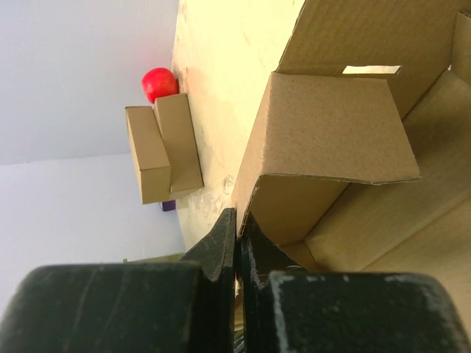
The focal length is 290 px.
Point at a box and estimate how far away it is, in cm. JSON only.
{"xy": [164, 151], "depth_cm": 51.2}
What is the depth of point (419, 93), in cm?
15.3
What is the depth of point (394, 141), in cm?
10.9
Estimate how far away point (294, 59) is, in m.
0.12
